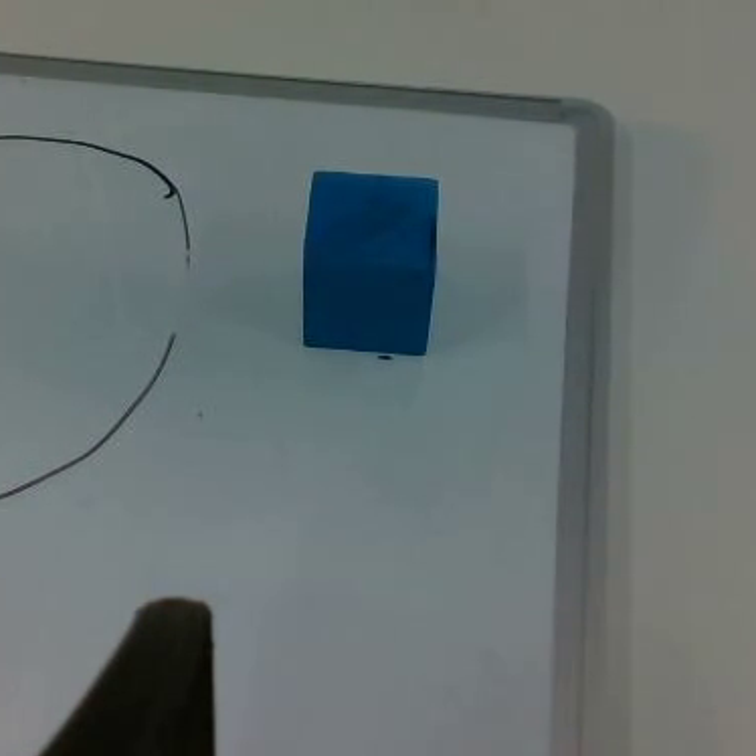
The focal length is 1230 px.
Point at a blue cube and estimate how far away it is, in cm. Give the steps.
Location: (368, 261)
Edges: (364, 351), (375, 173)
Size in pixels = √((375 − 364)² + (351 − 173)²) = 178 px
Real size ≈ 6.8 cm
Distance = focal length × real size / size in pixels = 1230 × 6.8 / 178 = 47.0 cm
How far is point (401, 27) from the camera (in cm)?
62.8
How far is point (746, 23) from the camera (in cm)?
61.7
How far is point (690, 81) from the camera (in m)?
0.589
